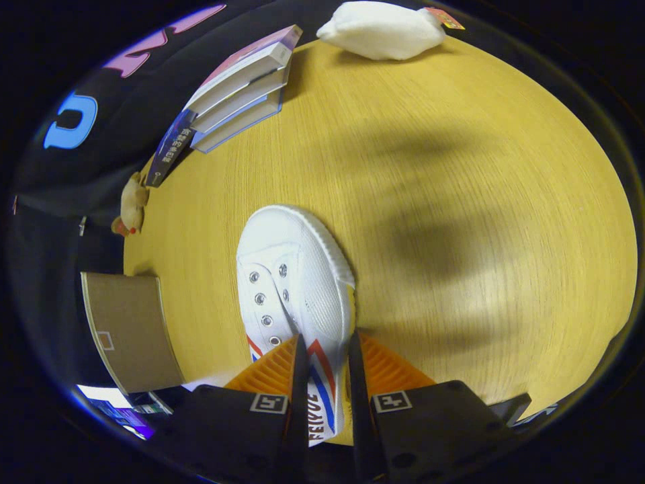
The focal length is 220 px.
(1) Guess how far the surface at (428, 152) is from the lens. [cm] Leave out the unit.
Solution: 14.2
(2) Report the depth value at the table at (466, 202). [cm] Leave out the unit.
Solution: 12.6
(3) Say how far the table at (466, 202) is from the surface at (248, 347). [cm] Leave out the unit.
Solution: 26.2
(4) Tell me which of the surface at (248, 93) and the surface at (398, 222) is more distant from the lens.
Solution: surface at (248, 93)
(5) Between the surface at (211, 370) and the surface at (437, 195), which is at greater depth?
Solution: surface at (211, 370)
